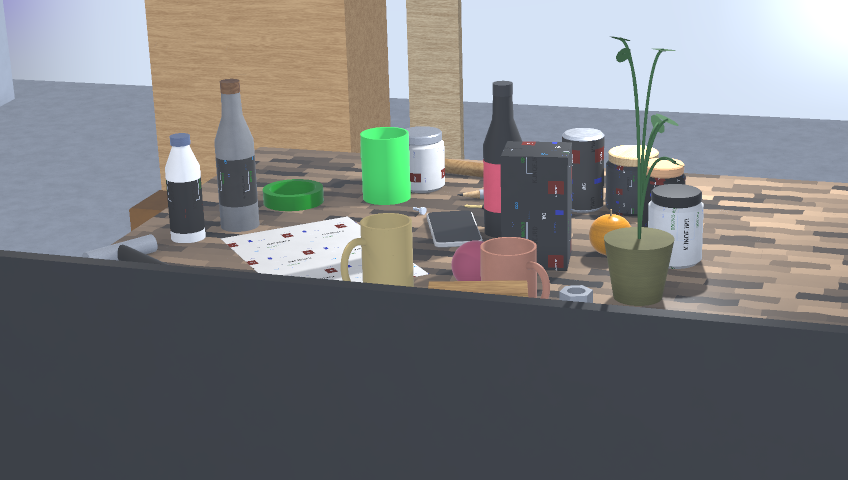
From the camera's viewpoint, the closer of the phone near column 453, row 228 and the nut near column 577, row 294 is the nut.
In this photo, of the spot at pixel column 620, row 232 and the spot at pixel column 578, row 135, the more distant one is the spot at pixel column 578, row 135.
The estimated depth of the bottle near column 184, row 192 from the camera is 7.2 feet.
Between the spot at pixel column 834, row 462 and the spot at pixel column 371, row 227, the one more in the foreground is the spot at pixel column 834, row 462.
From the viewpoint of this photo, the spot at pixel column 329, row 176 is 8.3 feet away.
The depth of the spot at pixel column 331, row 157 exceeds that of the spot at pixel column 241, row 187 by 1.3 feet.
